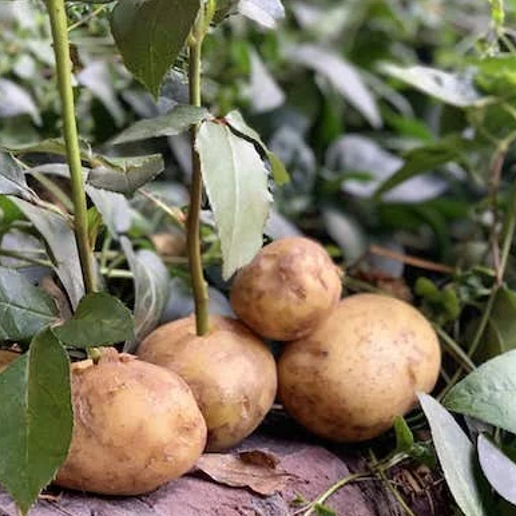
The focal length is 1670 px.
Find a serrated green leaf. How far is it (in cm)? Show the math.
Position in the image: (26, 420)
Opposite edges: (19, 508), (44, 329)
Apparent size = √((44 - 19)² + (508 - 329)²) = 181 px
Real size ≈ 5.4 cm
Distance from the camera = focal length × real size / apparent size = 1670 × 5.4 / 181 = 49.8 cm
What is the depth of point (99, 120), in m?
0.738
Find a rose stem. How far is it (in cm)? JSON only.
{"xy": [197, 178], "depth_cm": 54.2}
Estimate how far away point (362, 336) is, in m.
0.570
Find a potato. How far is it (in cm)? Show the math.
Position in the image: (358, 368)
Opposite edges: (289, 412), (429, 324)
Apparent size = √((429 - 289)² + (412 - 324)²) = 165 px
Real size ≈ 5.6 cm
Distance from the camera = focal length × real size / apparent size = 1670 × 5.6 / 165 = 56.7 cm
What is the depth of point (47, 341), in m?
0.508
